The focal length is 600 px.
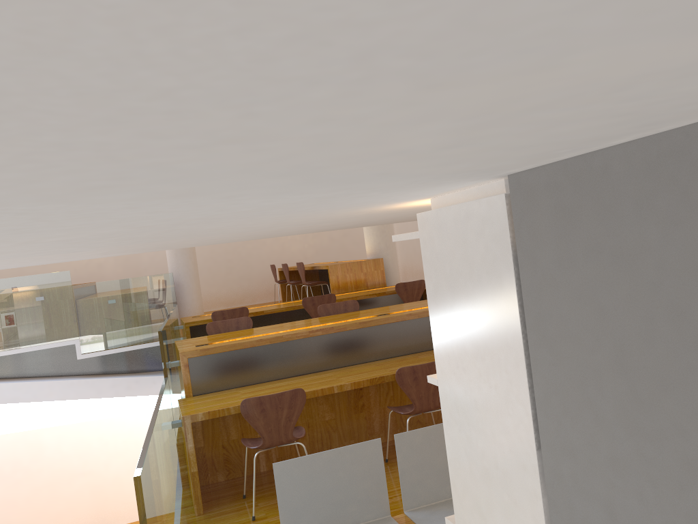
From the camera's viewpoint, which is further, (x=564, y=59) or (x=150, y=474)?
(x=150, y=474)

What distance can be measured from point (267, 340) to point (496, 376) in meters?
3.33

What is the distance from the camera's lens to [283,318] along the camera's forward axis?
7.50 meters

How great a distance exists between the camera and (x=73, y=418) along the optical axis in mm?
10212

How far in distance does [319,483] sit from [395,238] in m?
1.37

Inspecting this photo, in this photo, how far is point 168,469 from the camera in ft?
10.6

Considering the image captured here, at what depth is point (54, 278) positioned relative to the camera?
6.64 meters

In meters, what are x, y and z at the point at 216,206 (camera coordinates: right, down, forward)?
(-0.19, -0.08, 0.88)

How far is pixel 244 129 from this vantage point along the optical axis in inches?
15.7

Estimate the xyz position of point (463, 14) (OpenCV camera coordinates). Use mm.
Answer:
(46, -98, 241)

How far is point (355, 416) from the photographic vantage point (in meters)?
4.45

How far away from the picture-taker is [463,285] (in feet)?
3.83

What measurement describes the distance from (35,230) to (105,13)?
0.79m

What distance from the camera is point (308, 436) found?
4.34 m

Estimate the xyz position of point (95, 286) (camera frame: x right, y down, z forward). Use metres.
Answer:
(-2.86, 0.28, 6.80)

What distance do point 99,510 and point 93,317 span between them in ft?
16.8

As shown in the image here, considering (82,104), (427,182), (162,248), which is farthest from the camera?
(162,248)

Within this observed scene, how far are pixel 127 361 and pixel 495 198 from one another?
686cm

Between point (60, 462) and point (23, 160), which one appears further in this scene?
point (60, 462)

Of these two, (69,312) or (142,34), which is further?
(69,312)

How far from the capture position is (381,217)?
1.93 m

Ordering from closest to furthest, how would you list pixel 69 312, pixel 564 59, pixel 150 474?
1. pixel 564 59
2. pixel 150 474
3. pixel 69 312

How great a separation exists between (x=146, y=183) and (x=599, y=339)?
2.03 ft
